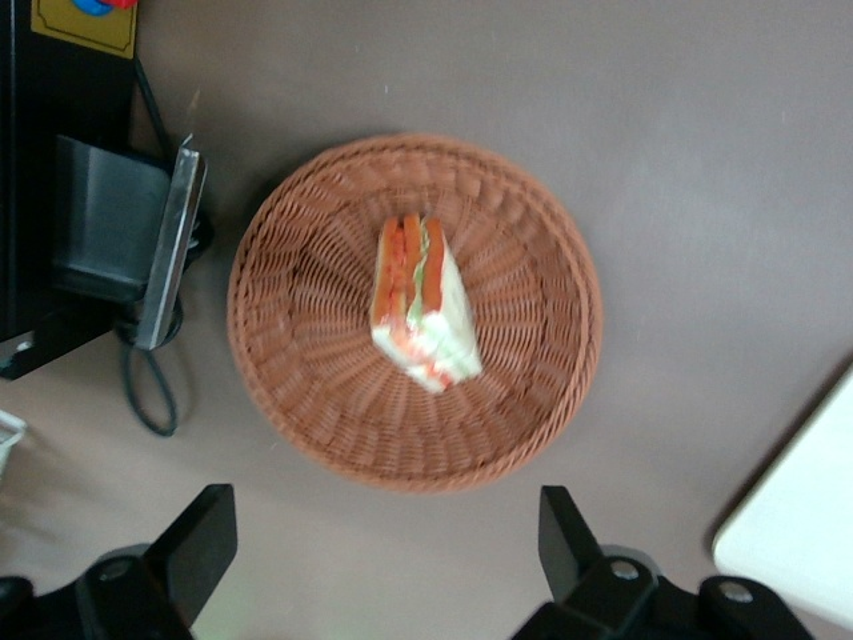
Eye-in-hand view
width across the basket at column 535, row 399: 29 cm
distance between the basket at column 535, row 399 and the sandwich at column 423, row 304: 17 cm
the basket at column 535, row 399/the sandwich at column 423, row 304 closer to camera: the sandwich
